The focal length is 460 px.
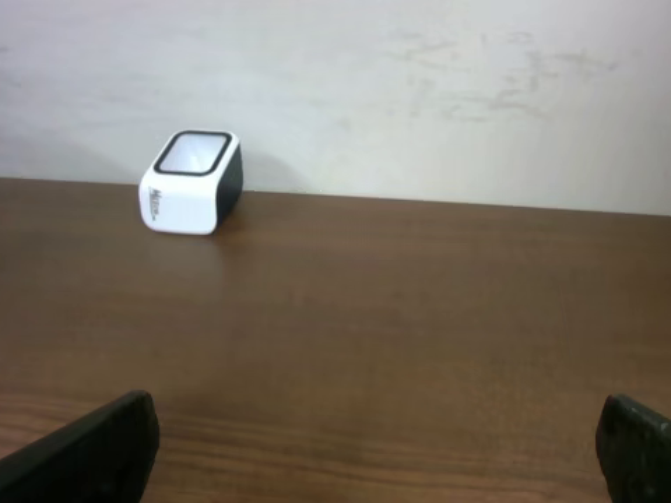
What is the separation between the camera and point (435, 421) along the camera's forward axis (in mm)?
302

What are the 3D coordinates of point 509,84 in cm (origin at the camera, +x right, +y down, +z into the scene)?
(21.6, -20.7, 54.2)

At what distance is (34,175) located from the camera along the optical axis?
703 mm

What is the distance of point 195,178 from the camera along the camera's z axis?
522 millimetres

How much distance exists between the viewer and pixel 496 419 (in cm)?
30.1

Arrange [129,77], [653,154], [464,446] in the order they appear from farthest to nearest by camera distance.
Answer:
[129,77]
[653,154]
[464,446]

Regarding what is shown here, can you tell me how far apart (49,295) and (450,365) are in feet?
1.201

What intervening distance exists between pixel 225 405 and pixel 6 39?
23.17 inches

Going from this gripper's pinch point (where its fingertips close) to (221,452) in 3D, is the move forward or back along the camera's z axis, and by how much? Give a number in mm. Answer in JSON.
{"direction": "forward", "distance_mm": 193}

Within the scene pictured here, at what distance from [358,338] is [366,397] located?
0.064 meters

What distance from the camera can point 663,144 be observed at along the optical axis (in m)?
0.545

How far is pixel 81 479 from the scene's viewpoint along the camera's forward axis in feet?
0.249

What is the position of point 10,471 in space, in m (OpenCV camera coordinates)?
(-0.044, 0.030, 0.065)

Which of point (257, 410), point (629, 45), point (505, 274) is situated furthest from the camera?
point (629, 45)

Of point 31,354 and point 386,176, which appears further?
point 386,176

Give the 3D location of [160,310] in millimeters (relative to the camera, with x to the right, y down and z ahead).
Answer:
(-154, 53, 416)

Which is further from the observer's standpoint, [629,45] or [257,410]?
[629,45]

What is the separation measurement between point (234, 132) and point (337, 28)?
0.193 metres

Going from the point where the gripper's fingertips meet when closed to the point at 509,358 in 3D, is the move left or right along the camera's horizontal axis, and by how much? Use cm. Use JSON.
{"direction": "right", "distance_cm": 13.1}

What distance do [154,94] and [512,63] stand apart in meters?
0.460

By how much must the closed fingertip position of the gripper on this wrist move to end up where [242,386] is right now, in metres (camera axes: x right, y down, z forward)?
(-0.074, 0.063, 0.240)

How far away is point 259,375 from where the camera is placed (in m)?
0.344

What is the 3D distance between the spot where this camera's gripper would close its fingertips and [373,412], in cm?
23.0

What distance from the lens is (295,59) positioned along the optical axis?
1.865 ft

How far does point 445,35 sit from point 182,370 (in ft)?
1.512

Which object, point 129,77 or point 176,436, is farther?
point 129,77

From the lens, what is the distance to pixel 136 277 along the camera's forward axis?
0.462 metres
